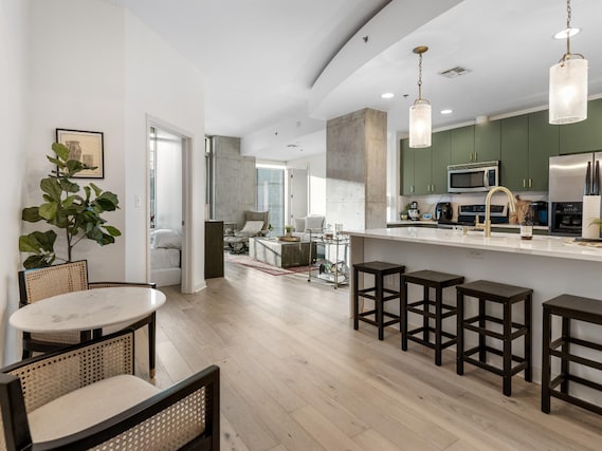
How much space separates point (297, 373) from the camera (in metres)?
2.48

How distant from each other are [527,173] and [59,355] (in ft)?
18.7

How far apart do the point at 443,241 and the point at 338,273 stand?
9.56 ft

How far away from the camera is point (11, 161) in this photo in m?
2.25

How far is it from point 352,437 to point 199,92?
4.54 m

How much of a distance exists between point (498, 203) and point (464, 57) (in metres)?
3.19

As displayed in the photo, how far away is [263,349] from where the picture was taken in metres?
2.90

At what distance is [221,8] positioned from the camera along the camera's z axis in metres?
3.27

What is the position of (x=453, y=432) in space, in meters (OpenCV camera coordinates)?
(0.80, 1.09, 1.83)

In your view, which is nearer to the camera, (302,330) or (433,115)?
(302,330)

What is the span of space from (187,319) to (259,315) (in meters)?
0.75

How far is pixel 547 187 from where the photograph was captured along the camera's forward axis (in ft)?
15.9

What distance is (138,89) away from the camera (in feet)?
11.5

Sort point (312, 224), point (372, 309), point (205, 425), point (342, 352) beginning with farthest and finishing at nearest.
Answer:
point (312, 224) > point (372, 309) > point (342, 352) > point (205, 425)

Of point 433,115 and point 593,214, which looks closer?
point 593,214

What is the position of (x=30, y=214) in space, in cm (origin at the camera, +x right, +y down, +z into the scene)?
(-205, -8, 260)

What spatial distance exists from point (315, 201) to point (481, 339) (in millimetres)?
7676

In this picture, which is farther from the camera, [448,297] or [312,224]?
[312,224]

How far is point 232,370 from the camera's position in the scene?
253 centimetres

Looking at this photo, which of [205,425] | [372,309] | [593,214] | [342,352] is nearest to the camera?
[205,425]

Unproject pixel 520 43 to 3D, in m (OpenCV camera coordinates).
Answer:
(1.90, -1.58, 3.05)

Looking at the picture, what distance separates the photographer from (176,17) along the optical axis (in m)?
3.45

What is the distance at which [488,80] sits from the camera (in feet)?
13.0
